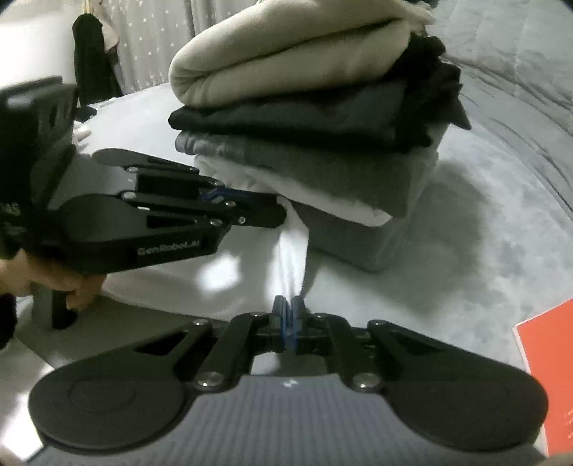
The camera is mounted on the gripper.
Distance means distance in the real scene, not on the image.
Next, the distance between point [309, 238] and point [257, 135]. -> 8.1 centimeters
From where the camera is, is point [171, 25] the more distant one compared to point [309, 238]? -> yes
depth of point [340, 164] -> 13.3 centimeters
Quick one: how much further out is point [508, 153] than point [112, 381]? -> 20.9 centimeters
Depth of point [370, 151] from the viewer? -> 12.0 centimeters
